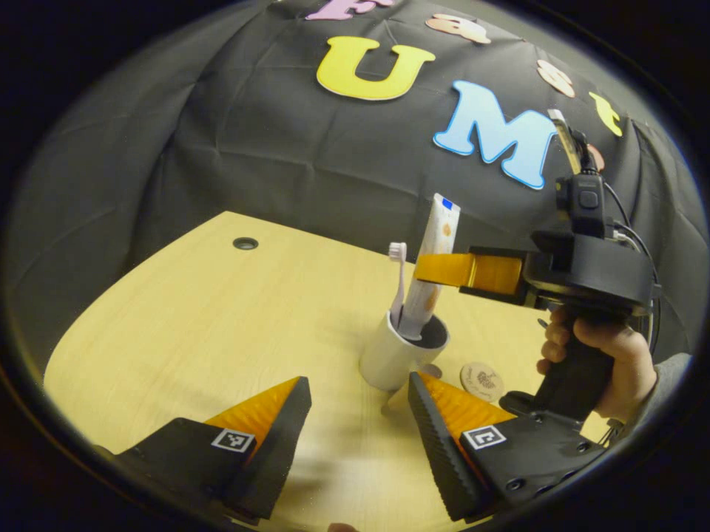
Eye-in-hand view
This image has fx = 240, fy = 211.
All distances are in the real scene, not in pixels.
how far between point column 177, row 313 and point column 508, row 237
0.909 m

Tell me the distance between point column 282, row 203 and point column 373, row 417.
0.643 m

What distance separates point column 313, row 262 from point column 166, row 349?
0.360 m

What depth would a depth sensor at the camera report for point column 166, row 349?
0.216 m

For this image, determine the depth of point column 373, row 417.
0.233 m

